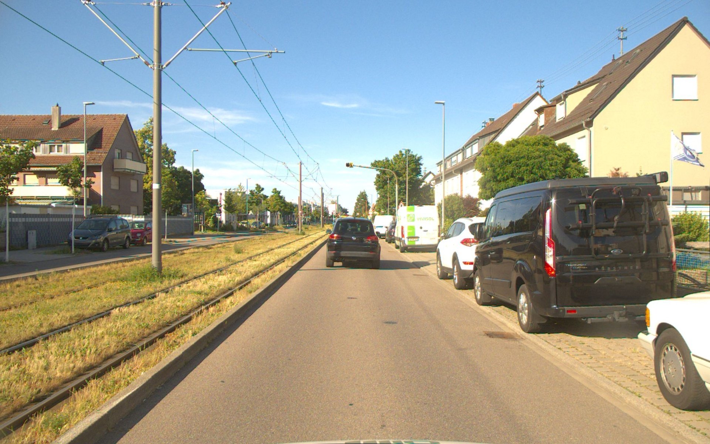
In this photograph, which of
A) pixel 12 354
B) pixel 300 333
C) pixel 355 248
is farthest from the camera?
pixel 355 248

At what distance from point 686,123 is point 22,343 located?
30.4m

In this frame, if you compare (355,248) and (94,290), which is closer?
(94,290)

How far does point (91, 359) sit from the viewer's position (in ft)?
22.2

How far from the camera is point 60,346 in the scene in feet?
23.7

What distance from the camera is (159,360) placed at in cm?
665

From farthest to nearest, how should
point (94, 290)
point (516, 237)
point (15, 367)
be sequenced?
point (94, 290) → point (516, 237) → point (15, 367)

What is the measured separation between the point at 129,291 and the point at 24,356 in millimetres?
6082

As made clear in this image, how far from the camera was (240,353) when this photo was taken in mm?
6939

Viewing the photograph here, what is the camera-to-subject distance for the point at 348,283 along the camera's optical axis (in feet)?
49.6

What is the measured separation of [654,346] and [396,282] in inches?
407

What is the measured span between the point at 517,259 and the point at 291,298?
4.85m

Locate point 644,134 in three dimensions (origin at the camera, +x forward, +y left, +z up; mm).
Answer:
(29516, -14035, 3961)

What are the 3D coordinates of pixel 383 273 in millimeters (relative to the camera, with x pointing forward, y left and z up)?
(18409, -705, -1616)

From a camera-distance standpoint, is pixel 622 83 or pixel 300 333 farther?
pixel 622 83

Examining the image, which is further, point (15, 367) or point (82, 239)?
point (82, 239)

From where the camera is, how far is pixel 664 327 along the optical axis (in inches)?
210

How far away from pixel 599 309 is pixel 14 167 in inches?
919

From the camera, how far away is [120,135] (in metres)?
60.7

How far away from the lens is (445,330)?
871 cm

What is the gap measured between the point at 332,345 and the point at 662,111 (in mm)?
27576

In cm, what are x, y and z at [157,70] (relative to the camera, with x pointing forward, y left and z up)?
(1570, 534, 371)

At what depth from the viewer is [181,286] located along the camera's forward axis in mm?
13797
